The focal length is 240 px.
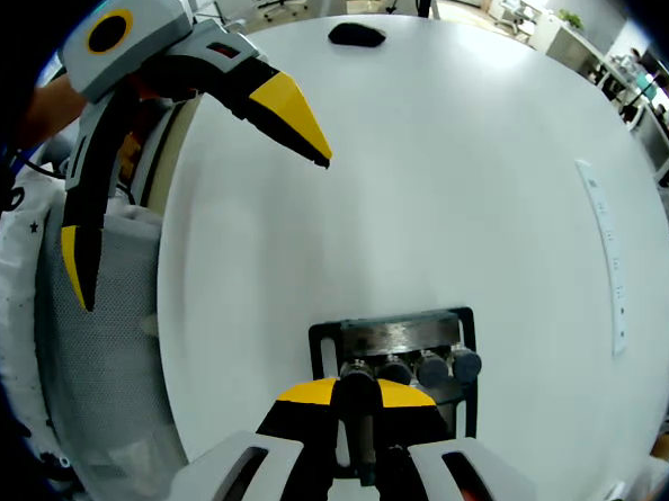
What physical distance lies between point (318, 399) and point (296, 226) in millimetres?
157

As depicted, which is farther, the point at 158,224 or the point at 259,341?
the point at 158,224

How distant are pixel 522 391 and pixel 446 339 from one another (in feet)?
0.436

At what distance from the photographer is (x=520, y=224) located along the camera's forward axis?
190mm

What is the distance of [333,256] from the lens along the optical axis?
20.2cm

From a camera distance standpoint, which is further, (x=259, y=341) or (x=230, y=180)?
(x=230, y=180)

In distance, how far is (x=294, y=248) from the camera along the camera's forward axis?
0.208 meters

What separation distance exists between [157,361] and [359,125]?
0.362 meters

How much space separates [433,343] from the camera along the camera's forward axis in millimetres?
135

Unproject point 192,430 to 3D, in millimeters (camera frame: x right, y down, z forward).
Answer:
(-163, 191, 171)

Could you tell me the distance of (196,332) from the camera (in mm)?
198

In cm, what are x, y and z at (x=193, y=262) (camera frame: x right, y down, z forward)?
(-14.7, 1.0, 21.7)

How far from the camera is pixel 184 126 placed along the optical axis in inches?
50.43

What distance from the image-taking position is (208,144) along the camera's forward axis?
25.9cm

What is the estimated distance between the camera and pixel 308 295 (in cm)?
19.6

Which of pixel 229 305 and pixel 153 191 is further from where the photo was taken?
pixel 153 191

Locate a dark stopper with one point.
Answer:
[357,376]

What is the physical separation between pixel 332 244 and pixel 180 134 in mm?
1699
